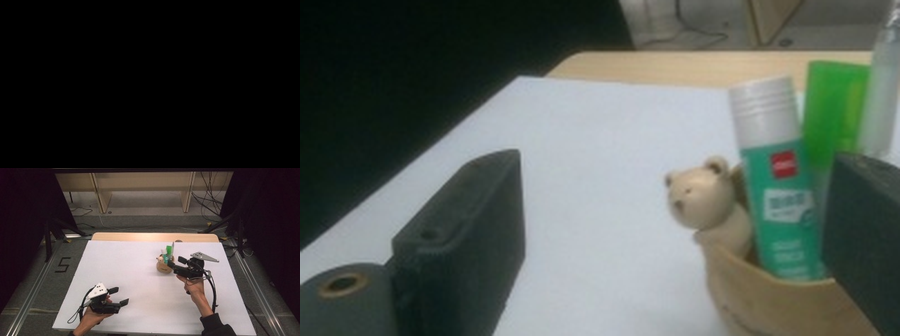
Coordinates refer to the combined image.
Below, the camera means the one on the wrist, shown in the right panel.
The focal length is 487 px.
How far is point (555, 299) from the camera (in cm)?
30.9
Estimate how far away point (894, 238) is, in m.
0.078
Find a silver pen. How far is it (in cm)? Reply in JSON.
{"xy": [885, 76], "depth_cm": 17.1}
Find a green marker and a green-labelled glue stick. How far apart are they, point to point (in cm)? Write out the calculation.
Green marker: pixel (834, 116), depth ≈ 18.6 cm
Green-labelled glue stick: pixel (776, 183), depth ≈ 18.6 cm
Difference across the image ≈ 3.4 cm
Depth difference = 18.6 − 18.6 = 0.0 cm
Total distance = √(difference across the image² + depth difference²) = √(3.4² + 0.0²) = 3.4 cm
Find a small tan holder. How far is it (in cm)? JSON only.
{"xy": [793, 321], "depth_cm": 18.3}
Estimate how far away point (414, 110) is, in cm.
119.2
